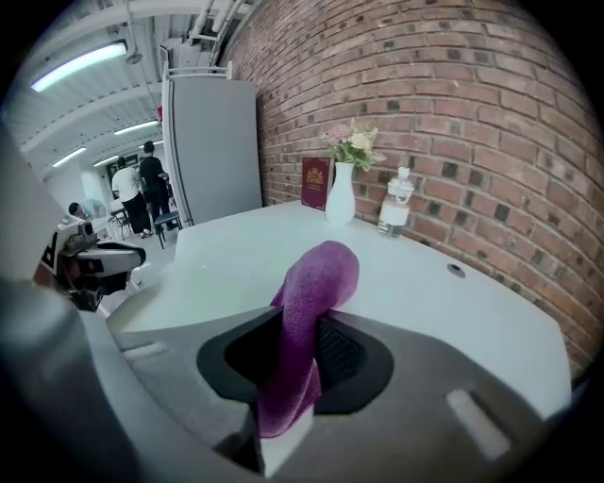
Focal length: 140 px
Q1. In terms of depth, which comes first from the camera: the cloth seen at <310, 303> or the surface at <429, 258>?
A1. The cloth seen at <310, 303>.

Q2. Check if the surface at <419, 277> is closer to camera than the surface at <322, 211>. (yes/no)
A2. Yes.

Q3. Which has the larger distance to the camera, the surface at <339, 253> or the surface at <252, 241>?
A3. The surface at <252, 241>.

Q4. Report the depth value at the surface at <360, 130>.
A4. 31.7 cm.

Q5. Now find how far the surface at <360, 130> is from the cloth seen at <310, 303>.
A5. 43.6 cm.

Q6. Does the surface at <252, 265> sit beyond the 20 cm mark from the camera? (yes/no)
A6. Yes.

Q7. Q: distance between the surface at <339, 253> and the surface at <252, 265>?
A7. 23.9 cm.

